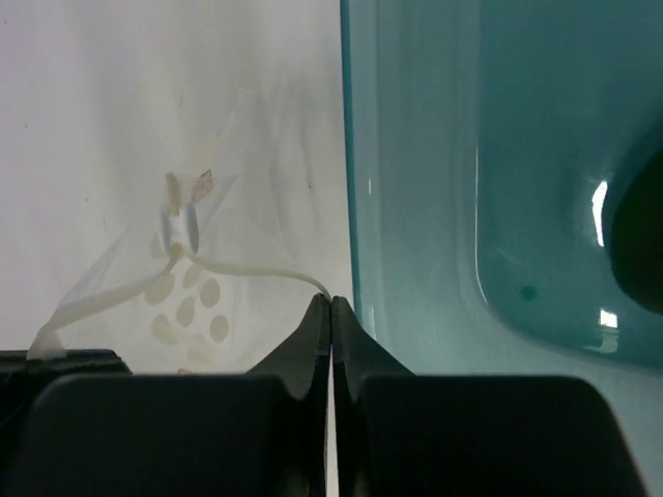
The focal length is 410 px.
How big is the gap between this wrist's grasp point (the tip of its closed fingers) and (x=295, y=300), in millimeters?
148

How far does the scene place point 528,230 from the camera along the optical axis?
20.5 centimetres

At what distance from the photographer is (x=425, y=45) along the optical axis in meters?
0.206

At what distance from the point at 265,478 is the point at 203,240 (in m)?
0.321

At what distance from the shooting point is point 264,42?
9.84 inches

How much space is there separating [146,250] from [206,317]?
0.082 metres

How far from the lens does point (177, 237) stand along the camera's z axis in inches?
13.72

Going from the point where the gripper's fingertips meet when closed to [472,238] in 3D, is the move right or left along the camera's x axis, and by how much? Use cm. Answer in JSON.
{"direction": "right", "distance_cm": 7.6}

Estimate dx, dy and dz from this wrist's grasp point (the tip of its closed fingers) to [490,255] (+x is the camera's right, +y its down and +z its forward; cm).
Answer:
(8.5, -1.8, 6.7)

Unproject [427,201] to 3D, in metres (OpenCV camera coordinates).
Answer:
(0.051, -0.029, 0.226)

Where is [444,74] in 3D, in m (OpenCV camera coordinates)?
(0.056, -0.091, 0.205)

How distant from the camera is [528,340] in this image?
0.714 feet

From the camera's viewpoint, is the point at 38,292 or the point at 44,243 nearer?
the point at 44,243

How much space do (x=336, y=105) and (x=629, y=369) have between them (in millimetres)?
208

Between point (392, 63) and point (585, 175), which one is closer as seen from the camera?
point (585, 175)

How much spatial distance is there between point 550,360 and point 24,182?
0.509 m

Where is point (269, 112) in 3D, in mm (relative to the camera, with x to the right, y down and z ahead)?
(-42, -90, 260)

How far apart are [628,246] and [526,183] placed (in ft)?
0.194

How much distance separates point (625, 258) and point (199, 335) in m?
0.325

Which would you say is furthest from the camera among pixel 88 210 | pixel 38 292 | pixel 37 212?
pixel 38 292

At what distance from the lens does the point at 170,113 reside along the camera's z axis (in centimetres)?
30.2

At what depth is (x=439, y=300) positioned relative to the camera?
0.777 feet

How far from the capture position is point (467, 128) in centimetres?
20.7

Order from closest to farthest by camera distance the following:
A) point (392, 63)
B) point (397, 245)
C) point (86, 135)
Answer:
1. point (392, 63)
2. point (397, 245)
3. point (86, 135)

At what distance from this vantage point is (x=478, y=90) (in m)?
0.200

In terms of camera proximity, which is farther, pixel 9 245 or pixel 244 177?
pixel 9 245

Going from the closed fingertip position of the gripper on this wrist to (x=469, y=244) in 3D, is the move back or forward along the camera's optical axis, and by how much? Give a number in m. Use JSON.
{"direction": "forward", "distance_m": 0.071}
